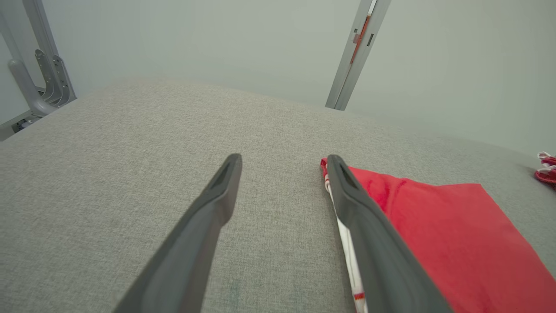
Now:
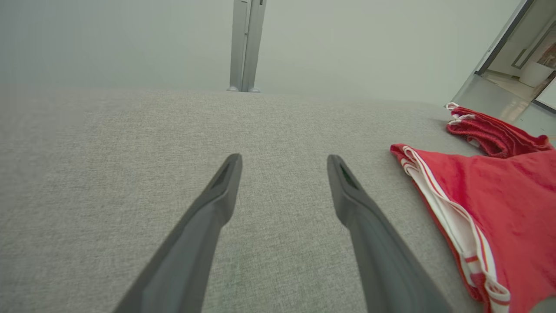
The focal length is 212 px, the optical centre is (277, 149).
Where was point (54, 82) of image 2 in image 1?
[203, 82]
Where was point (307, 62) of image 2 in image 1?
[398, 95]
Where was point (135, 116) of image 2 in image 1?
[286, 114]
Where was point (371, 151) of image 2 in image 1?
[456, 173]
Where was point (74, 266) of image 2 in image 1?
[276, 181]
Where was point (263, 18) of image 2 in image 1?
[368, 55]
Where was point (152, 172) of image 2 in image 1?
[305, 147]
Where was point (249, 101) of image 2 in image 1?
[356, 118]
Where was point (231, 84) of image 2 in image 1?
[326, 104]
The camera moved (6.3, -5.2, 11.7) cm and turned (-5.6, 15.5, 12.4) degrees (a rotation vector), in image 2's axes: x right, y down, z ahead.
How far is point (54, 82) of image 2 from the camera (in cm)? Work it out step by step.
Same point in image 1: (203, 82)
Lens distortion: too large to triangulate
Depth ≈ 49.9 cm
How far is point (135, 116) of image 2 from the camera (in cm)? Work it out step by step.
Same point in image 1: (286, 114)
Lens distortion: small
Corrected for the turn = (286, 114) rotated by (5.6, -15.5, -12.4) degrees = (217, 96)
Parallax in x = 217 − 135 = 82 px
Pixels from centre = 217 − 277 = -60 px
Depth = (focal length × move right − pixels from centre × move ahead) ÷ parallax = (212 × 6.3 − (-60) × 11.7) ÷ 82 = (1335.6 − (-702)) ÷ 82 = 2037.6 ÷ 82 = 24.8 cm
